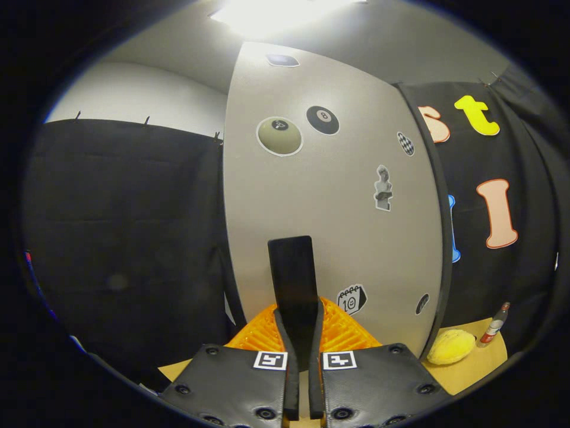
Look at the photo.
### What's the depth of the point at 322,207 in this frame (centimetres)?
~19.0 cm.

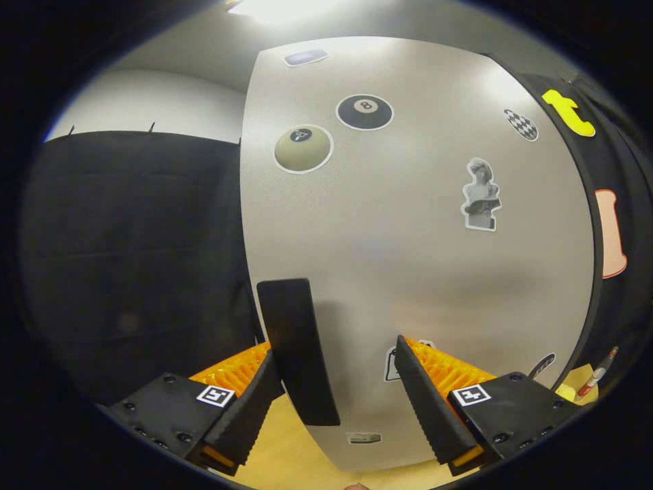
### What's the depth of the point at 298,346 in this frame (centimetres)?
~11.9 cm.

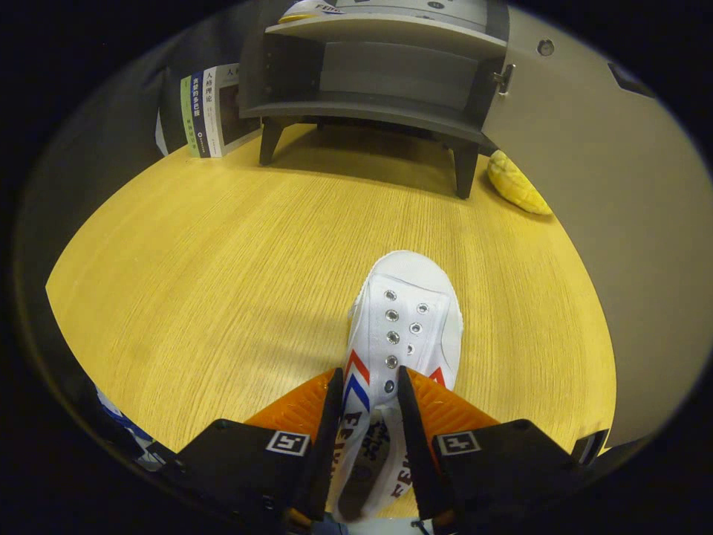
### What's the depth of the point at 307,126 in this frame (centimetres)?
~46.7 cm.

